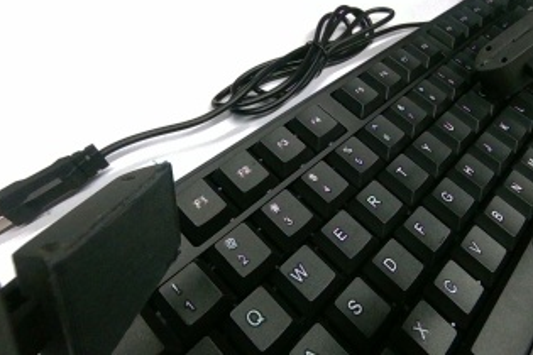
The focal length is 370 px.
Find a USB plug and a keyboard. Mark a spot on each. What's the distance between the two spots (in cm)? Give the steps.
USB plug: at (26, 198), depth ≈ 12.4 cm
Keyboard: at (356, 252), depth ≈ 12.1 cm
Difference in the image plane ≈ 11.4 cm
Depth difference = 12.4 − 12.1 = 0.3 cm
Distance = √(difference in the image plane² + depth difference²) = √(11.4² + 0.3²) = 11.4 cm
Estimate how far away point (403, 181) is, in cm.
14.2
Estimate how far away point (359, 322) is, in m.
0.109
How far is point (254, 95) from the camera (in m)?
0.182
